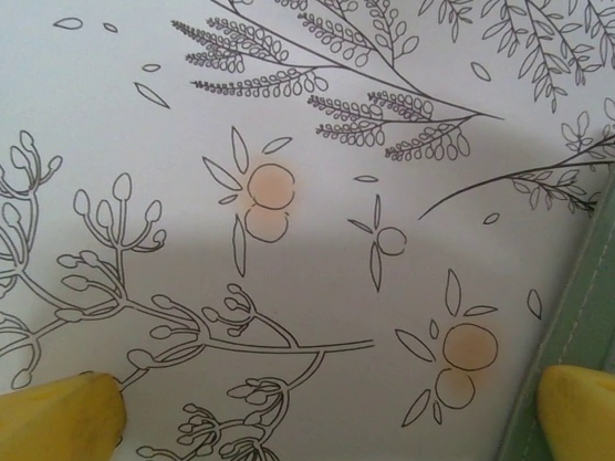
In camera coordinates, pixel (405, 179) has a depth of 4 in.
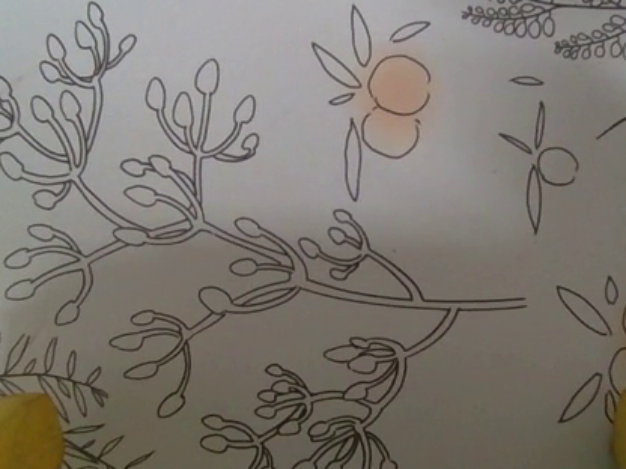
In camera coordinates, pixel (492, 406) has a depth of 4 in.
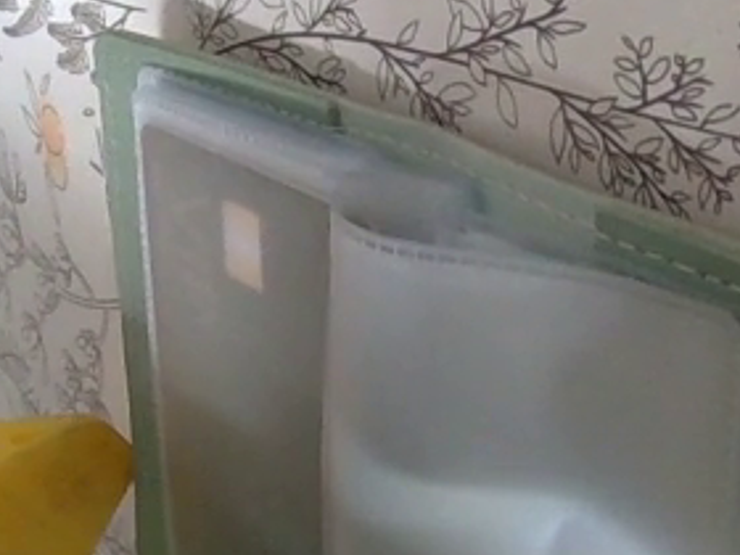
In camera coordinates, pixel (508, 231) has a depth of 4 in.
